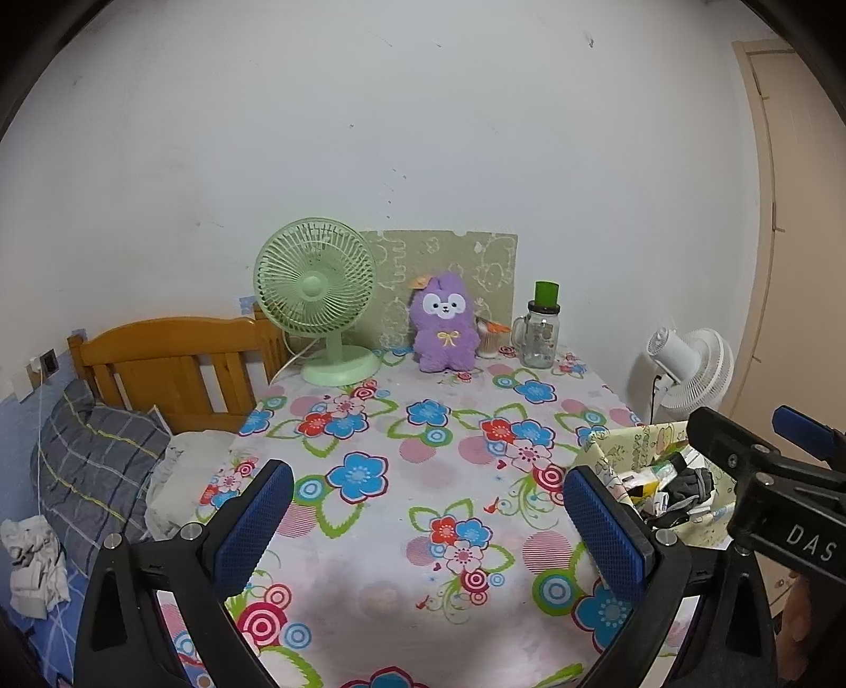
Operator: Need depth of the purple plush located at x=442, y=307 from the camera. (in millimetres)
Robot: 683 millimetres
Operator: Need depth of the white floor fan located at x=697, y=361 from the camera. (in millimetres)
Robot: 676 millimetres
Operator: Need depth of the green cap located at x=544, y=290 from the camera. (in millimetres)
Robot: 643 millimetres
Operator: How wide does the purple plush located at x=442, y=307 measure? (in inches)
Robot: 5.1 inches
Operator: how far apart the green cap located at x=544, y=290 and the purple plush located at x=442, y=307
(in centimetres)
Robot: 22.3 centimetres
